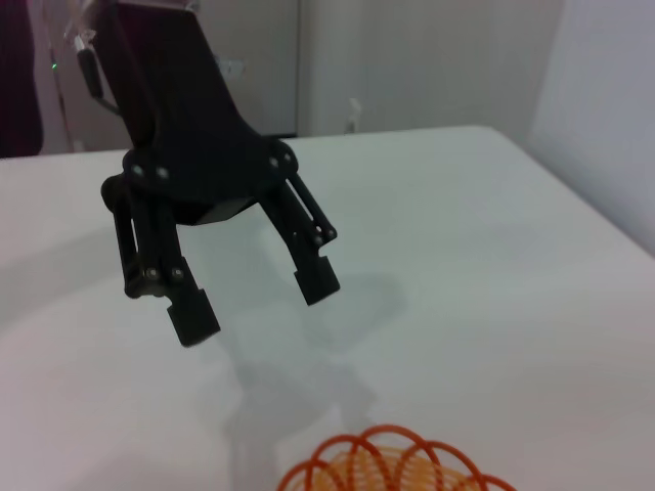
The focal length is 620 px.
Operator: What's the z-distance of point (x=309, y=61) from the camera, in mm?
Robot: 1918 mm
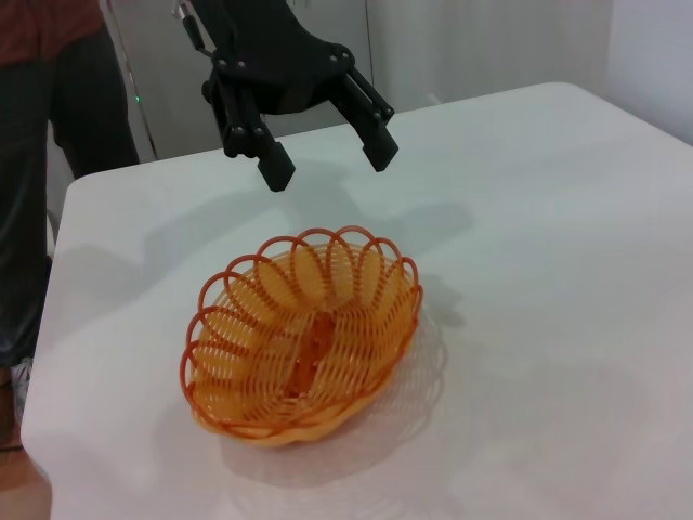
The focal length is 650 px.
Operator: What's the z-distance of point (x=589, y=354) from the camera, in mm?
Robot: 431 mm
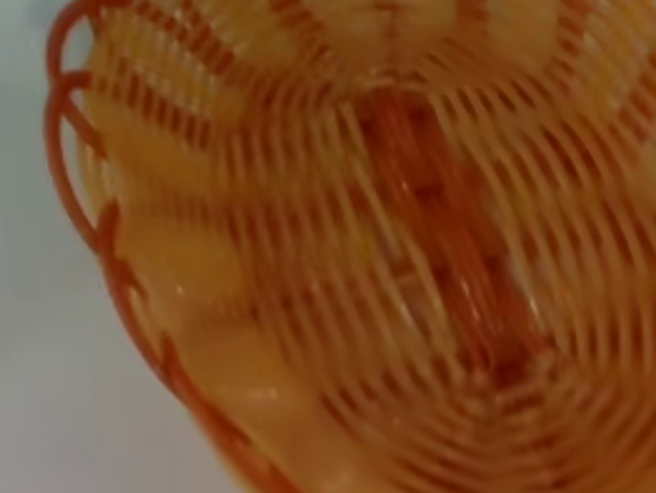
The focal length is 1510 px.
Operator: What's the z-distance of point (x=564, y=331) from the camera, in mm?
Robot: 290 mm
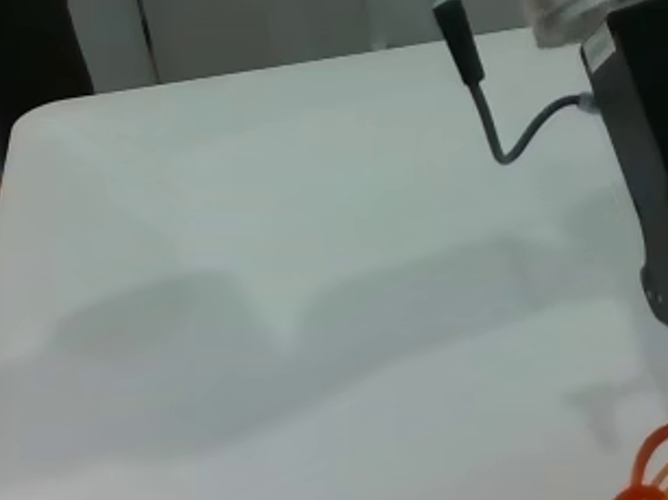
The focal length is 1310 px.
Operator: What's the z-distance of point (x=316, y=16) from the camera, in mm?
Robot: 2049 mm
